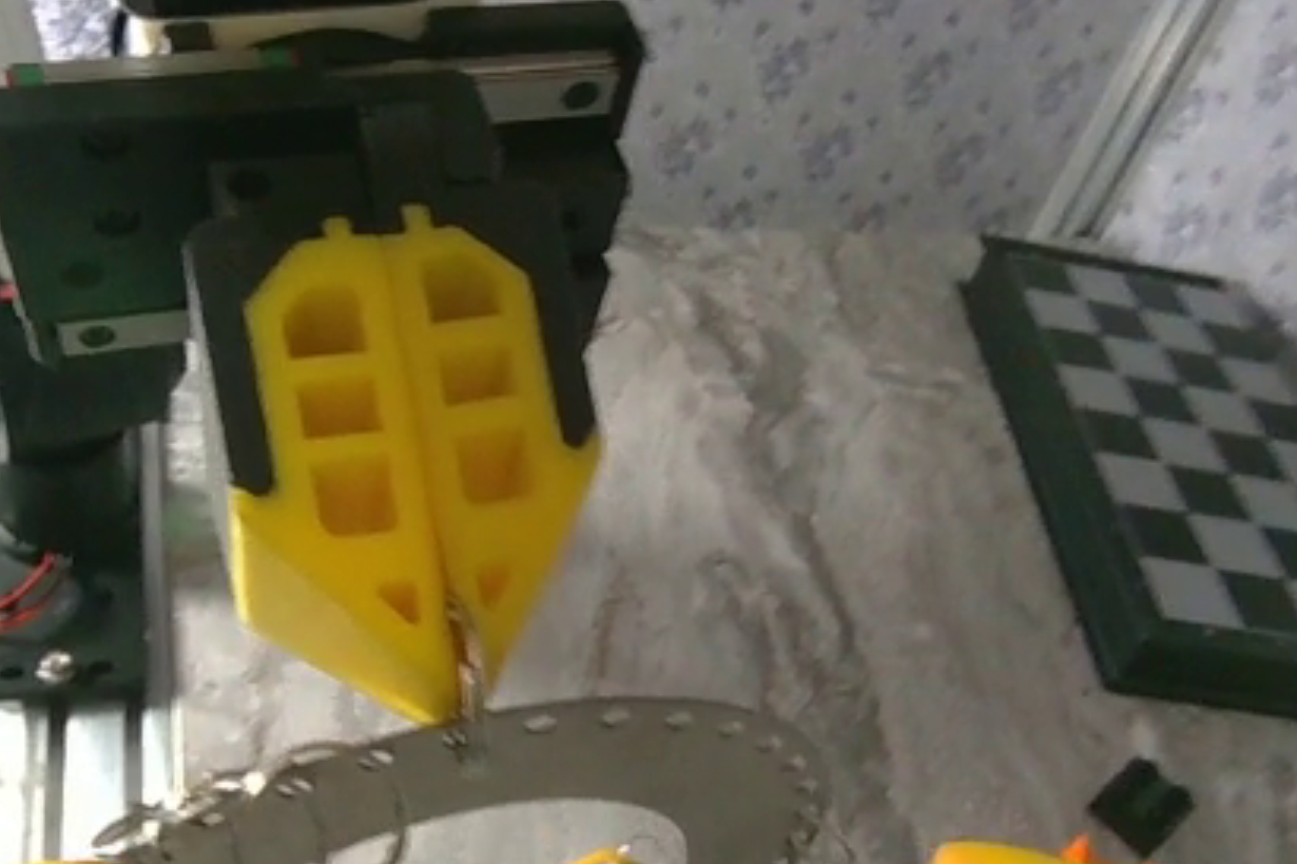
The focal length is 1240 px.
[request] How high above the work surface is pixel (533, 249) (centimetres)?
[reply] 35.2 cm
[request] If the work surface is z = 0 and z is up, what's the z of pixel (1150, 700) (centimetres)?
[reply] 0.0 cm
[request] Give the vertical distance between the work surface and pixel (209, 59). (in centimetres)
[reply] 35.9 cm
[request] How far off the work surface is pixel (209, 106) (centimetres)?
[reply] 36.0 cm
